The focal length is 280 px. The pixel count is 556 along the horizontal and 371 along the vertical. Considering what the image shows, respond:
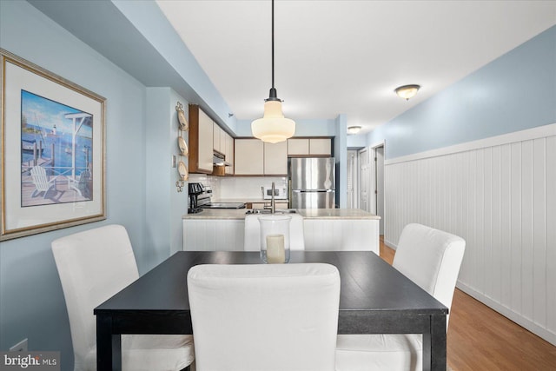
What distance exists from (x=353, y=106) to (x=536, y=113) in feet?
7.73

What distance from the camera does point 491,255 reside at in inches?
106

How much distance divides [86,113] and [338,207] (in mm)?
3959

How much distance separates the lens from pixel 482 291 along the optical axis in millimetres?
2832

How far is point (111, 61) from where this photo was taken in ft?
6.70

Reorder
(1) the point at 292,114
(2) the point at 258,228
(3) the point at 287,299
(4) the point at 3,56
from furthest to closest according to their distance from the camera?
(1) the point at 292,114 → (2) the point at 258,228 → (4) the point at 3,56 → (3) the point at 287,299

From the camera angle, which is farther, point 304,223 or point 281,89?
point 281,89

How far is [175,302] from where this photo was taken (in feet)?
3.41

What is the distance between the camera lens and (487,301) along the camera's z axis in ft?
8.95

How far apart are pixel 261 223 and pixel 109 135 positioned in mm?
1435

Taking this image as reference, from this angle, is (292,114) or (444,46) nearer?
(444,46)

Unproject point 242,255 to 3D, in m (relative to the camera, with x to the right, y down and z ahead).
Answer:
(-0.22, 0.43, 1.74)

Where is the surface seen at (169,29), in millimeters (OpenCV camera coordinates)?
(-789, -1134, 2049)

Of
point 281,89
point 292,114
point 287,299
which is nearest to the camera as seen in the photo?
point 287,299

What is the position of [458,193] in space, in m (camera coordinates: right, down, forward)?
(2.04, 0.09, 3.17)

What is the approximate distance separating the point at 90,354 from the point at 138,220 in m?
1.45

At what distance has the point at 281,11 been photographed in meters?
1.93

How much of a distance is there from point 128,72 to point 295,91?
6.50 feet

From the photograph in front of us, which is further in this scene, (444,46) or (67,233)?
(444,46)

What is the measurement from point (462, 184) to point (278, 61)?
2.39 meters

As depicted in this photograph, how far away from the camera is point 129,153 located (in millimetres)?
2318

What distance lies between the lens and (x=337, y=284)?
76cm

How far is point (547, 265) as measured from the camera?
2.12m
